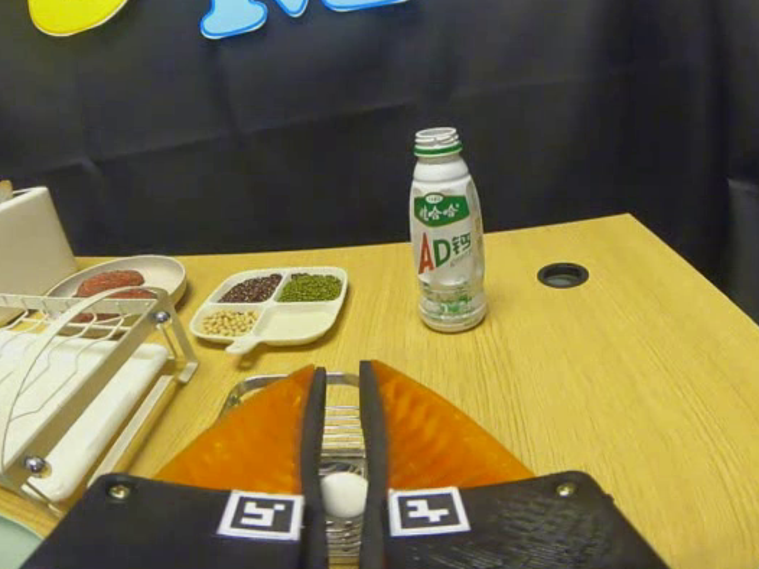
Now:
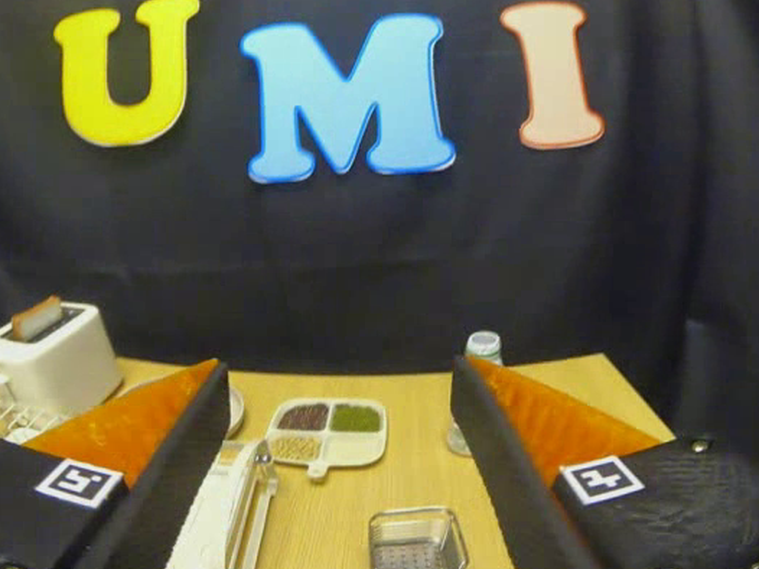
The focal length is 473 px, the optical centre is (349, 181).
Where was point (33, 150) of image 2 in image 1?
[4, 58]
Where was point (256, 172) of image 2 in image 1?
[208, 29]
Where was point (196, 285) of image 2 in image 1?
[160, 165]
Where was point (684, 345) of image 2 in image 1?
[732, 208]
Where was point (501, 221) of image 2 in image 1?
[485, 61]
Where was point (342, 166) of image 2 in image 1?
[296, 9]
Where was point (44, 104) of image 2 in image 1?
[11, 13]
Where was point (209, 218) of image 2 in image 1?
[167, 89]
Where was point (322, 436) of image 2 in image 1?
[263, 308]
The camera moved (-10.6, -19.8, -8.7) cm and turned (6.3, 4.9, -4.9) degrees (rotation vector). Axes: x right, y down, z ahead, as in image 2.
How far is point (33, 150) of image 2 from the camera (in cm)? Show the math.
Same point in image 1: (4, 58)
Lens distortion: too large to triangulate
Depth by eye ≈ 79.3 cm
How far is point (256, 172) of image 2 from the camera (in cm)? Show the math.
Same point in image 1: (208, 29)
Lens distortion: too large to triangulate
Depth by eye ≈ 79.8 cm
